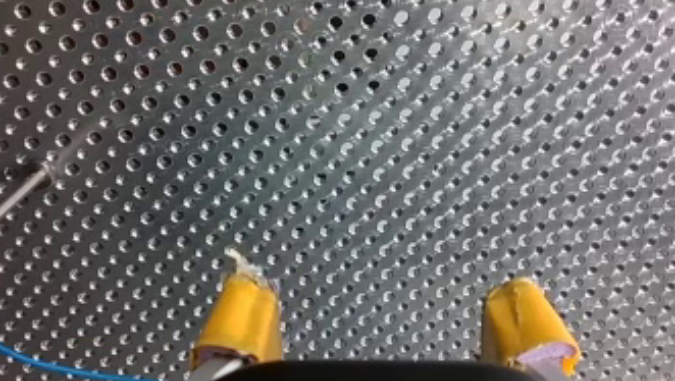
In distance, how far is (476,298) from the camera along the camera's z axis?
453mm

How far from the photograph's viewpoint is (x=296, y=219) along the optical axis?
427mm

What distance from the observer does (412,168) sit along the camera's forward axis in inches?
16.12

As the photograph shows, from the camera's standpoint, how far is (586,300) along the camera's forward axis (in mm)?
453

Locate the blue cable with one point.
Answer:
(33, 361)

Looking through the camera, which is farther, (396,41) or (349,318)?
(349,318)

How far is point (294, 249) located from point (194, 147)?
0.099 m

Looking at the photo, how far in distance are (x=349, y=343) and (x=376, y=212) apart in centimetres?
11.5

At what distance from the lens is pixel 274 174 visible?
1.356ft

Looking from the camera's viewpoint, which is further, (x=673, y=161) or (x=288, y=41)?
(x=673, y=161)

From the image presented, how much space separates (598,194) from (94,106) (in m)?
0.336

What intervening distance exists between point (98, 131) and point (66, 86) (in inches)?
1.27

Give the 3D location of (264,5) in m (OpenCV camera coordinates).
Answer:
(-0.043, -0.109, 0.367)

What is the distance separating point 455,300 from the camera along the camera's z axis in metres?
0.455

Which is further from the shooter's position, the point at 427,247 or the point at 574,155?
the point at 427,247

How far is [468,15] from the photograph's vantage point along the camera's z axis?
1.201ft

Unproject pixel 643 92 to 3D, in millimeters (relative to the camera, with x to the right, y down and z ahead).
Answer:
(195, -62, 384)

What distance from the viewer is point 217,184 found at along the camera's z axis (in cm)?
41.7
